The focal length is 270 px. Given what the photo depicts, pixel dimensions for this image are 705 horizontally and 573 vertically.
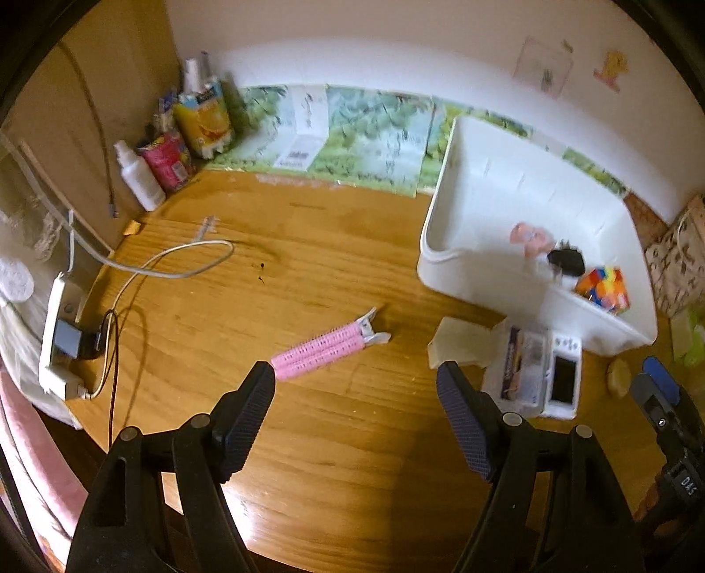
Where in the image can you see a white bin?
(445, 247)

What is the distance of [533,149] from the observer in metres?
0.27

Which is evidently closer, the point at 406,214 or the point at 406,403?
the point at 406,403

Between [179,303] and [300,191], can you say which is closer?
[179,303]

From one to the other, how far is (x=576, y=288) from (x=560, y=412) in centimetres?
17.4

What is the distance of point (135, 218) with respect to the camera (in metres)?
0.32

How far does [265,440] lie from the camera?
208 mm

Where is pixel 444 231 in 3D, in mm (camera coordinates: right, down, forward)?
(108, -75, 301)

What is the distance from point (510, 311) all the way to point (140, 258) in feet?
1.53

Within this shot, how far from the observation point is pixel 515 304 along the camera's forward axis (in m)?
0.23

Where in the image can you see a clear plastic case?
[522,368]

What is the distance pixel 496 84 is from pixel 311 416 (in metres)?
0.43

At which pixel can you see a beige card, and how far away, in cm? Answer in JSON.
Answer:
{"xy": [458, 344], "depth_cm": 22.3}

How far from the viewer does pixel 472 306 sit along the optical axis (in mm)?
263

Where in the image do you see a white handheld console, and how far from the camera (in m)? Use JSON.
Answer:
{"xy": [562, 381], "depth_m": 0.201}

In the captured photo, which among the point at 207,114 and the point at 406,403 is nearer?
the point at 406,403

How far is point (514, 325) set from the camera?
0.22 m

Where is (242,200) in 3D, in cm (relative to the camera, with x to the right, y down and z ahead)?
(-14.9, -12.8, 32.9)

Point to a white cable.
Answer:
[176,275]

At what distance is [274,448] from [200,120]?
1.449ft

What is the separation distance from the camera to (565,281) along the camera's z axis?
27.4 centimetres

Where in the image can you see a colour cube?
(604,289)

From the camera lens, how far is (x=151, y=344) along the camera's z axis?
24.2 centimetres
